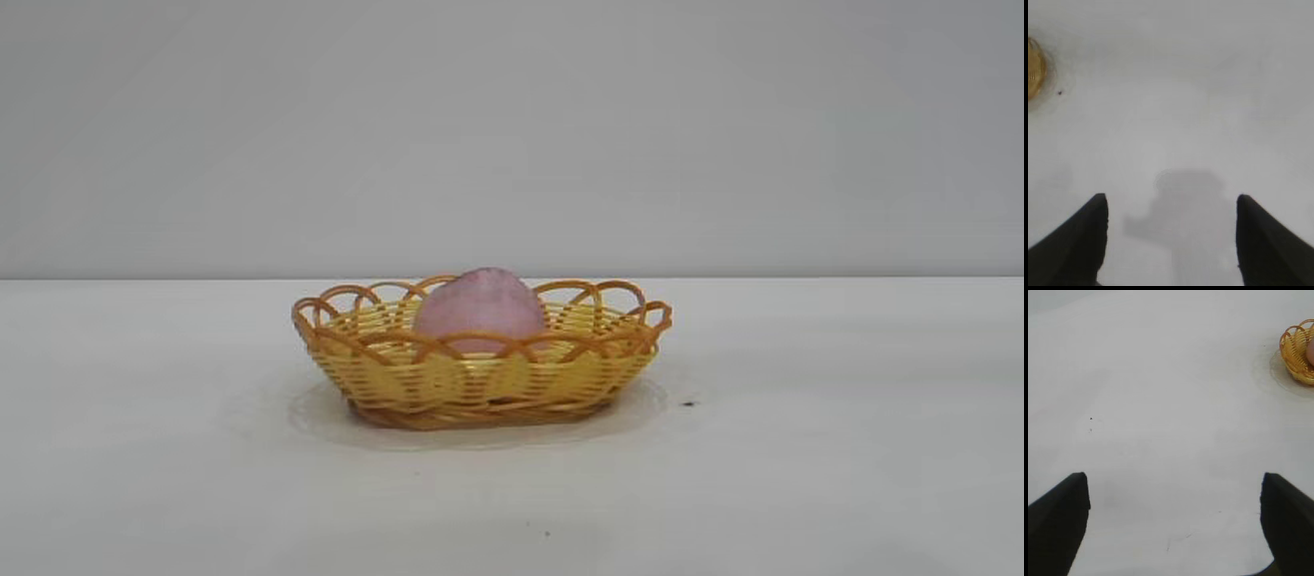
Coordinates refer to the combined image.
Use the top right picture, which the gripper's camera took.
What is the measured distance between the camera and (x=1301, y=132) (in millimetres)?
421

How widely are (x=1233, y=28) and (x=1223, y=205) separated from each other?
26.0cm

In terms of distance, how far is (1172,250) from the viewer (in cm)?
39.6

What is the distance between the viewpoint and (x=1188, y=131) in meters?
0.42

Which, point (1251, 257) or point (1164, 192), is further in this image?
point (1164, 192)

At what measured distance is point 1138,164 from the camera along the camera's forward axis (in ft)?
1.37

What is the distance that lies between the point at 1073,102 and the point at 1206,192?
0.743 ft

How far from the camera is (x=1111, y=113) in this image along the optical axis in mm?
433

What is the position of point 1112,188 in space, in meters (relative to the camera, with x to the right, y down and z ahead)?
(-0.078, 0.060, 0.413)

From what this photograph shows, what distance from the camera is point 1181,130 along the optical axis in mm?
426

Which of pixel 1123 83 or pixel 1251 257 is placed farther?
pixel 1123 83

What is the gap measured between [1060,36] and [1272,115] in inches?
13.08

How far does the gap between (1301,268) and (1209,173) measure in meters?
0.34

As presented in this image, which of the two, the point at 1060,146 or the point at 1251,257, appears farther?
the point at 1060,146

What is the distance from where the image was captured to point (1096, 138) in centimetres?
42.7

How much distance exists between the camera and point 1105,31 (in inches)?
18.02

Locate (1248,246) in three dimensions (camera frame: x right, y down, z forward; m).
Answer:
(0.026, 0.035, 0.105)

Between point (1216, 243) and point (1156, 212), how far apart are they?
0.283 feet

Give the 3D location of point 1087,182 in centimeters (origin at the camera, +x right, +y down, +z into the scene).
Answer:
(-11.3, 5.3, 41.6)

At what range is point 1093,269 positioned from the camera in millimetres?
104
